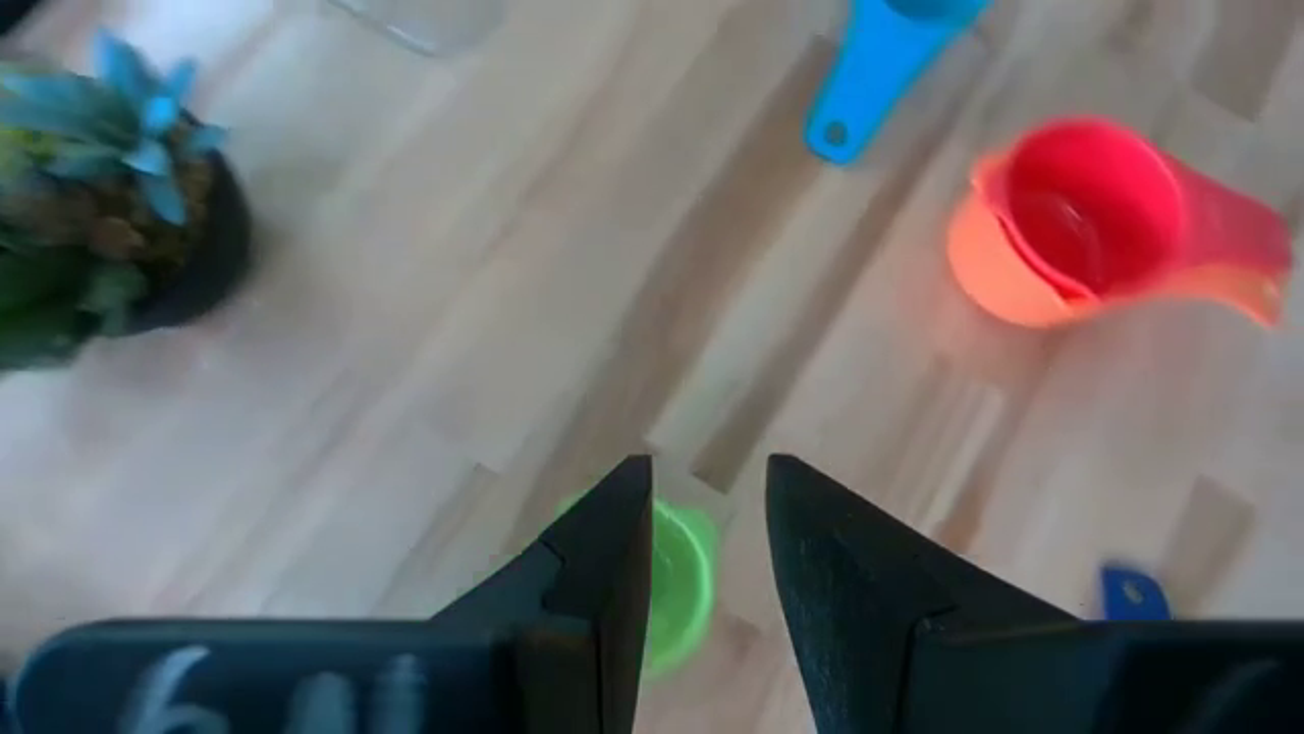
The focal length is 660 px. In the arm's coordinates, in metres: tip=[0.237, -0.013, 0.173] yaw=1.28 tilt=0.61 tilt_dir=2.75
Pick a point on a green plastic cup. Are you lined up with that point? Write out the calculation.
Green plastic cup: at (677, 586)
Going straight down, the gripper lands at: (653, 525)
Gap right in the picture ≈ 0.008 m
Gap up in the picture ≈ -0.024 m
Picture right, in the arm's axes = (cos(yaw), sin(yaw)) = (cos(1.28), sin(1.28)) = (0.287, 0.958)
Picture up, in the arm's axes = (-sin(yaw), cos(yaw)) = (-0.958, 0.287)
Move = gap right * picture right + gap up * picture up = 0.008 * (0.287, 0.958) + (-0.024) * (-0.958, 0.287) = (0.025, 0.001) m
Target = tip + move = (0.237, -0.013) + (0.025, 0.001) = (0.262, -0.012) m
Length of the move = sqrt(0.025^2 + 0.001^2) = 0.025 m
Lined up (within 0.02 m)? 0.025 >= 0.02, so no
